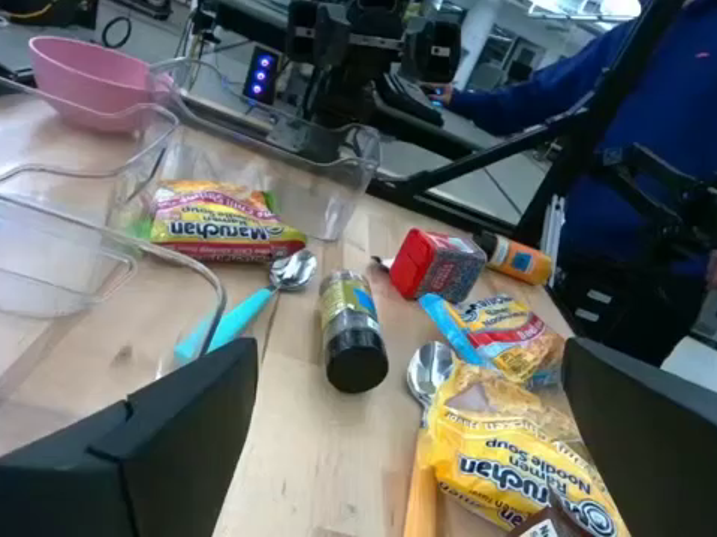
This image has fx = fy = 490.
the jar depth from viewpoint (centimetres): 34
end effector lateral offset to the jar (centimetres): left: 2
